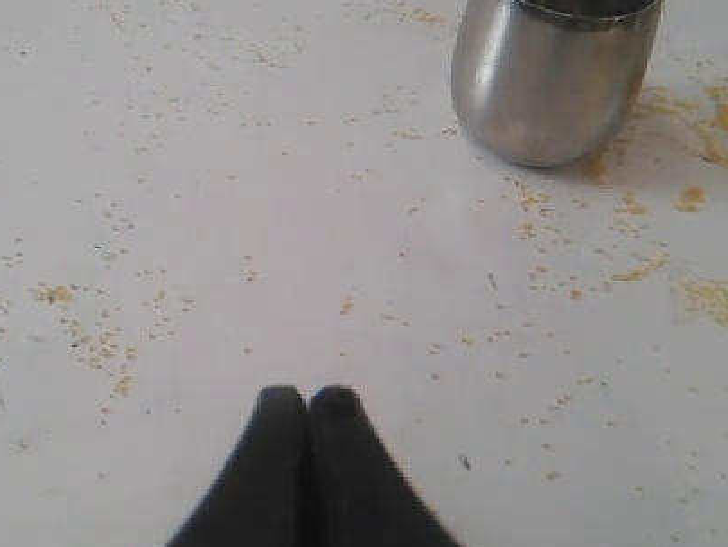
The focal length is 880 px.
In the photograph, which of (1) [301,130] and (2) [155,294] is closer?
(2) [155,294]

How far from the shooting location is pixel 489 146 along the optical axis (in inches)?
14.01

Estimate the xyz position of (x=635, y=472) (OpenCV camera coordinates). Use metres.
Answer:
(0.078, 0.057, 0.270)

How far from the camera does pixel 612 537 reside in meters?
0.255

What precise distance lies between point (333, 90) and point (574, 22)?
117 mm

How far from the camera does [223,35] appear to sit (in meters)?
0.409

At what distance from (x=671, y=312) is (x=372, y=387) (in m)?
0.112

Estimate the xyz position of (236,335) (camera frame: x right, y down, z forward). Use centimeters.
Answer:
(-4.1, 2.0, 28.7)

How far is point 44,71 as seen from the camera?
37.5 cm

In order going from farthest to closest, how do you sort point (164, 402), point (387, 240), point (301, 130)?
point (301, 130)
point (387, 240)
point (164, 402)

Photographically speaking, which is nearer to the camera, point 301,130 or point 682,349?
point 682,349

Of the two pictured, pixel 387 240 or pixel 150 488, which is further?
pixel 387 240

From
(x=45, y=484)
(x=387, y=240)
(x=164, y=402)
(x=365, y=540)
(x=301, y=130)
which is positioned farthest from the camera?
(x=301, y=130)

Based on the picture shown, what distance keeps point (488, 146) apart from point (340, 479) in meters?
0.278

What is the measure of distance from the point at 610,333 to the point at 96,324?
0.170 metres

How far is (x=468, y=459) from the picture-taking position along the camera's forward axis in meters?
0.266

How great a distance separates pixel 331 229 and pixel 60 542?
0.145 metres

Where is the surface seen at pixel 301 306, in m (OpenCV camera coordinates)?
(-0.021, 0.011, 0.299)

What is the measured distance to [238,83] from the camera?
383mm

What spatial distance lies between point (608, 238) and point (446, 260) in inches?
2.54

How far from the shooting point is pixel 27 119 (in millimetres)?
351

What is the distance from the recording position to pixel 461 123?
0.365m

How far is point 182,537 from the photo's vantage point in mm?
81
